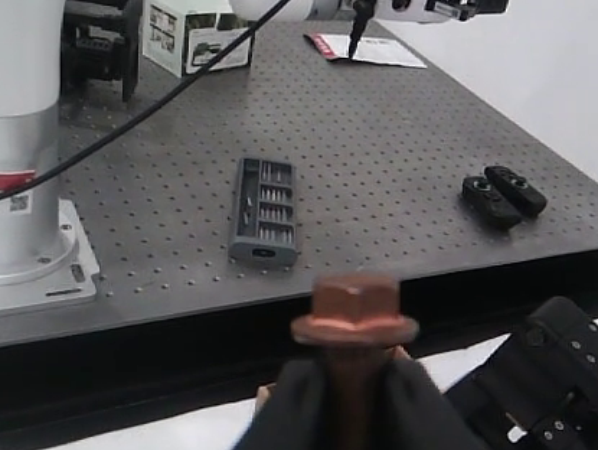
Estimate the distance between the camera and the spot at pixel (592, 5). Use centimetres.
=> 96.7 cm
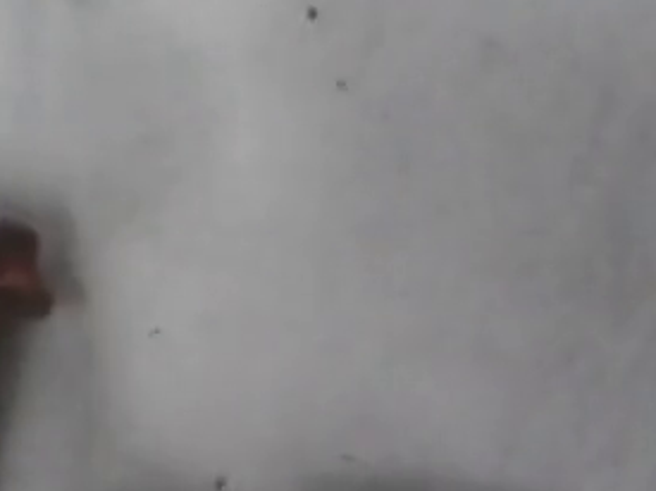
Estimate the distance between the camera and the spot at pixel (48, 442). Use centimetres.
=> 12.6 cm
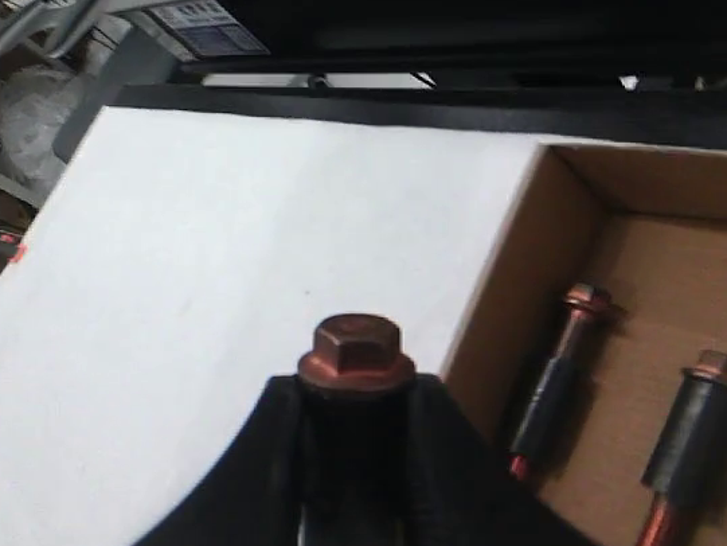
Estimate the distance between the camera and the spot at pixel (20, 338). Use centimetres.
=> 53.9 cm
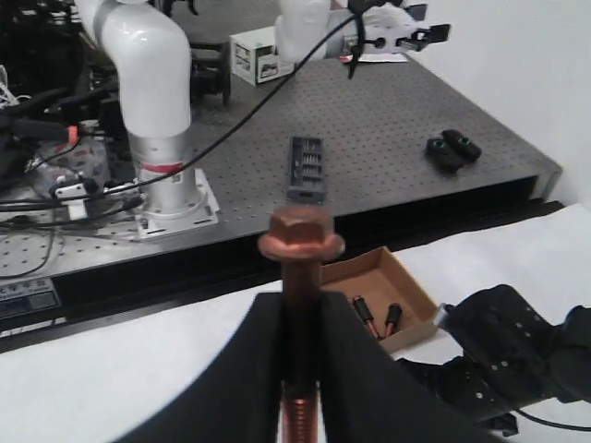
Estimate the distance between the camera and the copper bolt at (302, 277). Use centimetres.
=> 10.1 cm
